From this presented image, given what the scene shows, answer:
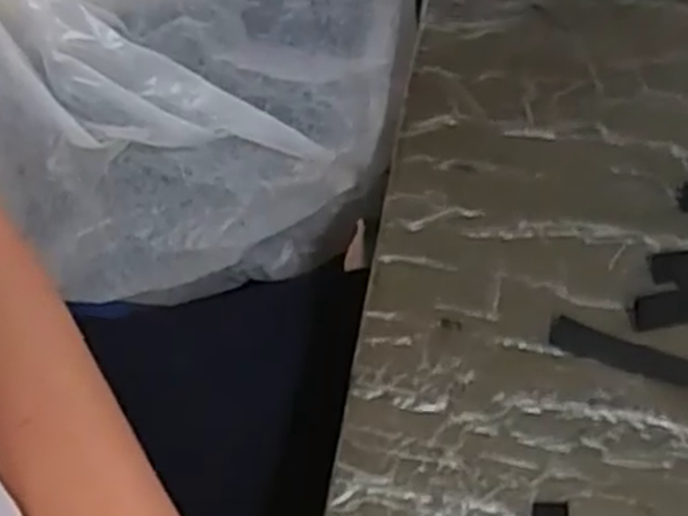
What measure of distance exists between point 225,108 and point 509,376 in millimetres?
211

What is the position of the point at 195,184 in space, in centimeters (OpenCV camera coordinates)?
(-8.3, -4.1, 47.5)

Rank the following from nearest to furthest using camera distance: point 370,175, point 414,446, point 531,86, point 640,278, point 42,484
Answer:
point 42,484, point 414,446, point 640,278, point 531,86, point 370,175

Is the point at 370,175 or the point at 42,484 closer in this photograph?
the point at 42,484

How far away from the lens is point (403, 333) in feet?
1.376

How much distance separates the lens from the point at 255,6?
1.733 ft

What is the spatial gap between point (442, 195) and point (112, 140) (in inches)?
6.89

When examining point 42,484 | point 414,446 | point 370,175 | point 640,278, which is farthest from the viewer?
point 370,175

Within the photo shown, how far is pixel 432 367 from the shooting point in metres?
0.410

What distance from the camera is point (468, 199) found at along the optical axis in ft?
1.476

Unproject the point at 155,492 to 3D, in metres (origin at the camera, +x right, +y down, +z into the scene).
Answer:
(-0.076, 0.094, 0.348)

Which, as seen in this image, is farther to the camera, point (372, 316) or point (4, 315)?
point (372, 316)

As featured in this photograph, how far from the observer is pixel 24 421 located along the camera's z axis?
34.0 centimetres

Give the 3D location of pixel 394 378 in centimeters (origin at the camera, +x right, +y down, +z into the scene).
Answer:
(2.3, 5.6, 40.8)

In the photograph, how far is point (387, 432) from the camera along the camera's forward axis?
0.396 metres

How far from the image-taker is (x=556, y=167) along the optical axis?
0.460 metres

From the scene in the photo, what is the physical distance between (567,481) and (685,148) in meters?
0.192

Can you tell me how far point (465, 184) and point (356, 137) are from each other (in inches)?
3.12

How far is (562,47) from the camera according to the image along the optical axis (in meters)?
0.488

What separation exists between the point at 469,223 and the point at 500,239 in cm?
1.7

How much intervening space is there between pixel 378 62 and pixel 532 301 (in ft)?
0.619

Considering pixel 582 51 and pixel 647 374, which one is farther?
pixel 582 51

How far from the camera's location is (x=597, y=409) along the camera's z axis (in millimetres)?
407
